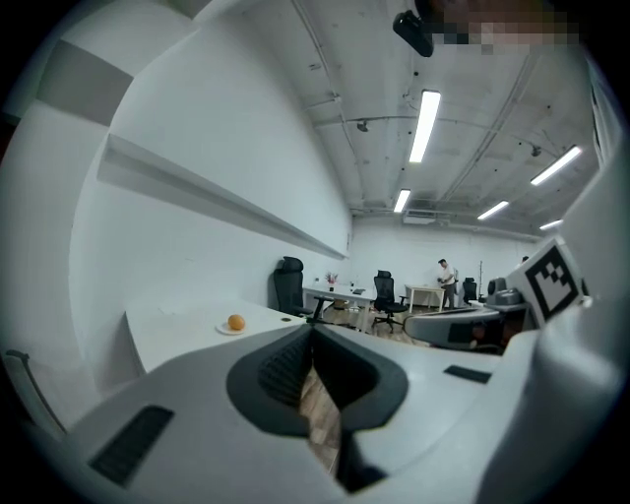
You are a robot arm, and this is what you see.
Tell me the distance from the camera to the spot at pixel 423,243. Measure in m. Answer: 4.01 meters.
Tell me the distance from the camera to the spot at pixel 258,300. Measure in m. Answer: 1.26 meters.
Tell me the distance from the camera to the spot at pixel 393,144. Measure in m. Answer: 1.99 meters.
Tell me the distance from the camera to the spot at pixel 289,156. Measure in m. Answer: 1.28 meters.
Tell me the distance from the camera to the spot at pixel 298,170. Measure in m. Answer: 1.46 meters.
